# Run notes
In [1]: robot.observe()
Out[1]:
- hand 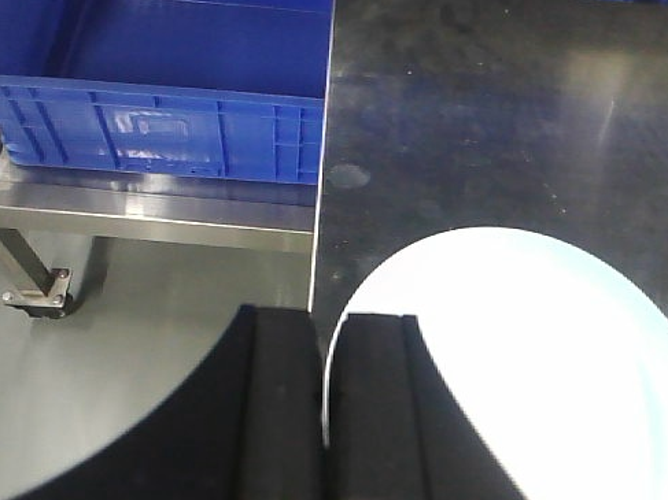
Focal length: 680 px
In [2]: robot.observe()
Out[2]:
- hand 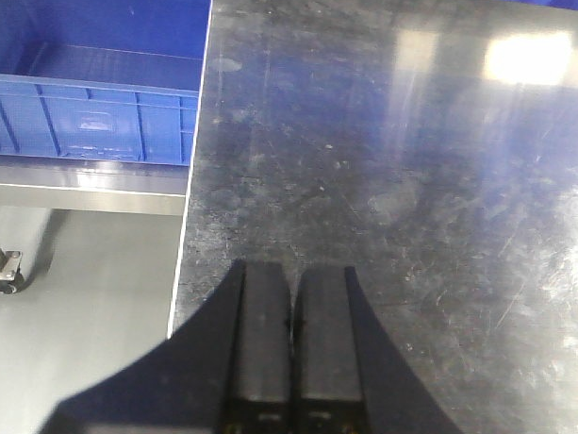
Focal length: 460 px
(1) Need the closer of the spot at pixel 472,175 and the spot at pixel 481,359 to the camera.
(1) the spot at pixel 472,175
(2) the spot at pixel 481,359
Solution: (2) the spot at pixel 481,359
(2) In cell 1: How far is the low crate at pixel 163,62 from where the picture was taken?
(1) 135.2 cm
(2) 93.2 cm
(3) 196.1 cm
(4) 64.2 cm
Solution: (2) 93.2 cm
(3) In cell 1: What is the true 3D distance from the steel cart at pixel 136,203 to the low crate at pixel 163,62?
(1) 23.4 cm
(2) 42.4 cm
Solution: (1) 23.4 cm
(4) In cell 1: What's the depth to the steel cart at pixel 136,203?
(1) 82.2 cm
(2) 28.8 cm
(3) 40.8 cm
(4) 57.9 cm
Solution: (1) 82.2 cm
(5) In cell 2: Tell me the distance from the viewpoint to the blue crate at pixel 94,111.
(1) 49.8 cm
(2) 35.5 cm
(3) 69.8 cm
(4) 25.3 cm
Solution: (3) 69.8 cm
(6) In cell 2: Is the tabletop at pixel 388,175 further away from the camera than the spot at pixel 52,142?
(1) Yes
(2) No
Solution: (2) No
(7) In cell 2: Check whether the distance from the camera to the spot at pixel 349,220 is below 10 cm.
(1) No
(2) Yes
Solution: (1) No
